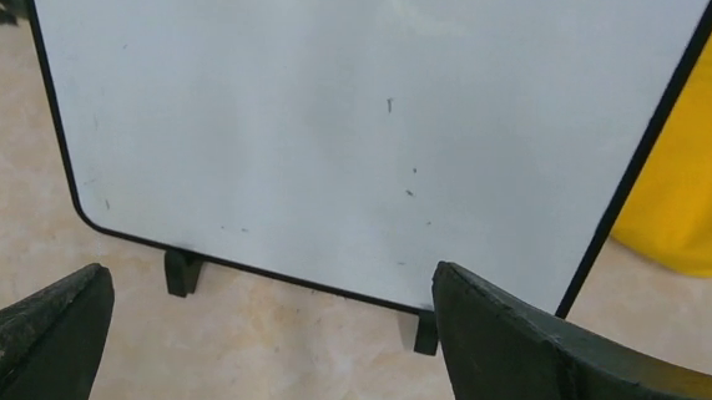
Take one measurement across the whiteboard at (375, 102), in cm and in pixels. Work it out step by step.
True span ≈ 29.7 cm
Opposite edges: (49, 92), (667, 112)
Apparent span = √((667 − 49)² + (112 − 92)²) = 618 px
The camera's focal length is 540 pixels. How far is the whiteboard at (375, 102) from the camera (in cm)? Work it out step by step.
Distance from the camera = focal length × true span / apparent span = 540 × 29.7 / 618 = 26.0 cm
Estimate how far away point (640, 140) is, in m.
0.217
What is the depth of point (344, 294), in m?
0.321
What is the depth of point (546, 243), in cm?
25.8
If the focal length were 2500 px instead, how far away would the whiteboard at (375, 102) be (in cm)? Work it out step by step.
Distance from the camera = focal length × true span / apparent span = 2500 × 29.7 / 618 = 120.1 cm
